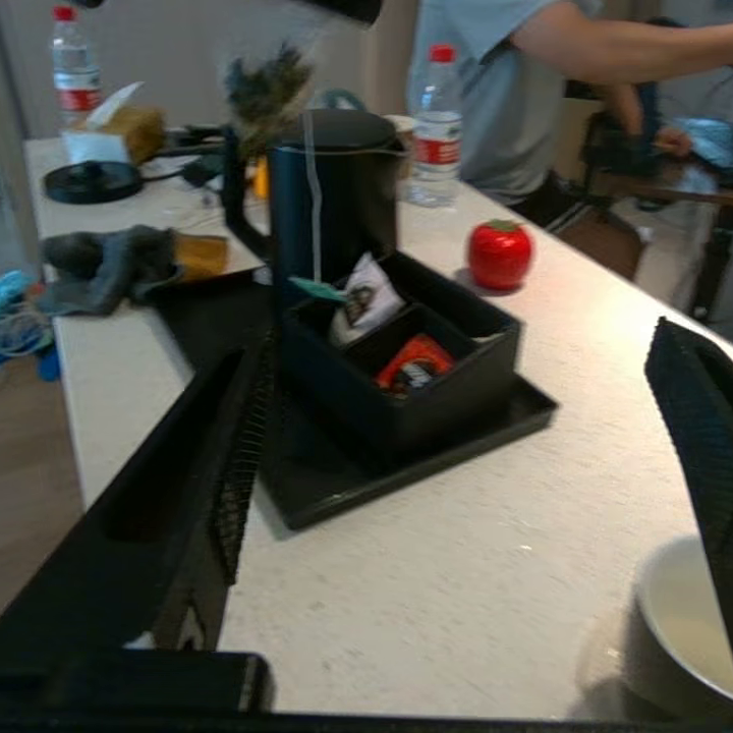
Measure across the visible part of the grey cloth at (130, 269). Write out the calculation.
Real span ≈ 13.0 cm
Opposite edges: (59, 277), (174, 265)
Span in the image = √((174 - 59)² + (277 - 265)²) = 116 px
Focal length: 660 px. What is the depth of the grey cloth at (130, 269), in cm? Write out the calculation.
Distance from the camera = focal length · real span / span in the image = 660 · 13.0 / 116 = 74.0 cm
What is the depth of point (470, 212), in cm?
94.3
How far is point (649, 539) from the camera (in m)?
0.446
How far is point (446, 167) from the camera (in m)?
0.923
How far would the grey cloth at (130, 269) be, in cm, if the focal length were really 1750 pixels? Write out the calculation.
Distance from the camera = focal length · real span / span in the image = 1750 · 13.0 / 116 = 196.1 cm
